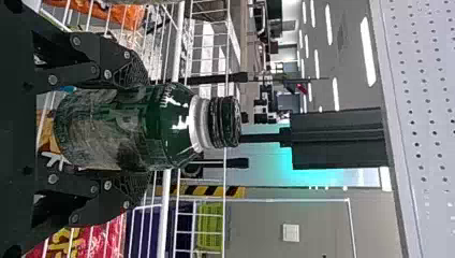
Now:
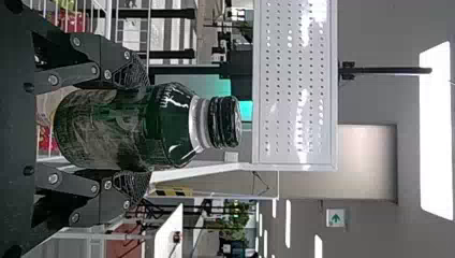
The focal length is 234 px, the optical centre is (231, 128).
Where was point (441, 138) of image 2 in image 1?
out of view
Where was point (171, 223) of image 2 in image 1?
out of view
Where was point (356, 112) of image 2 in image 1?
hidden
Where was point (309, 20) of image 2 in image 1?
out of view
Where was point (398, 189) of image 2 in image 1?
out of view
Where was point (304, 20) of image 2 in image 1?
out of view
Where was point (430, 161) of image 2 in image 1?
out of view
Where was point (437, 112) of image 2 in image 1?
out of view
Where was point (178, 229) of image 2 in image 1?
out of view
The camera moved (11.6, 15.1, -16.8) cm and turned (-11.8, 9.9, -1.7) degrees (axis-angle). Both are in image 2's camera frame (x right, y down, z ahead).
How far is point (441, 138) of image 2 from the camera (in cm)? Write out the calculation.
Match in image 1: out of view, so can't triangulate
Depth by eye ≈ 163.2 cm
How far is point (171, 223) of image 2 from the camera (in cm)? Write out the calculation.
Match in image 1: out of view, so can't triangulate
Depth by eye ≈ 146.5 cm
